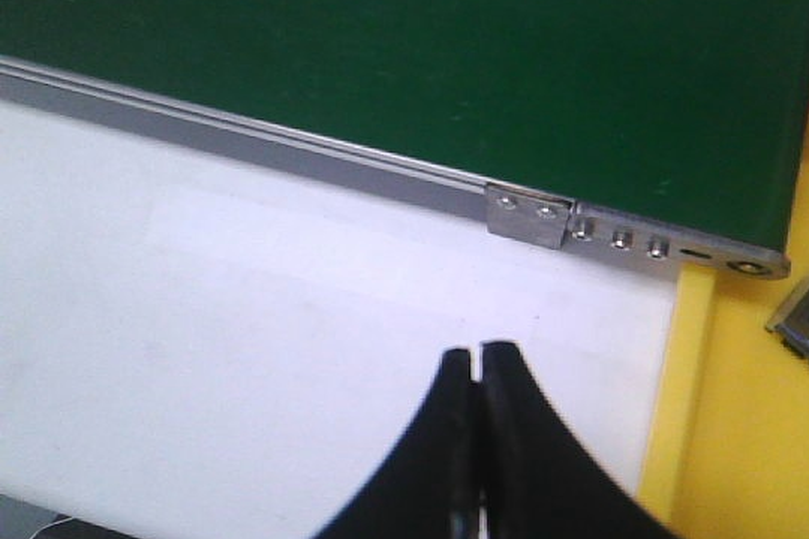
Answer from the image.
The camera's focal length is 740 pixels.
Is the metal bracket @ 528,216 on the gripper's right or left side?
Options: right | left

right

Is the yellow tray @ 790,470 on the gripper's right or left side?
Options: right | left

right

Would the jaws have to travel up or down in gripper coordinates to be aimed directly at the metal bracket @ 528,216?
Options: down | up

down

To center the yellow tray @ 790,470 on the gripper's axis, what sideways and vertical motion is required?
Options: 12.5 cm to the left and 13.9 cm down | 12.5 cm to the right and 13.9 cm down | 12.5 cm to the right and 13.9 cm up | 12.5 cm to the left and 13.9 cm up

12.5 cm to the right and 13.9 cm down

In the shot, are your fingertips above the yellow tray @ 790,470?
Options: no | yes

yes

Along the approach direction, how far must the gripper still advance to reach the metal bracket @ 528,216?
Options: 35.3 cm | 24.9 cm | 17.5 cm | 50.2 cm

17.5 cm

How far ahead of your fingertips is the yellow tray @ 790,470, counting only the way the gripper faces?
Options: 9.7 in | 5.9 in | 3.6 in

5.9 in

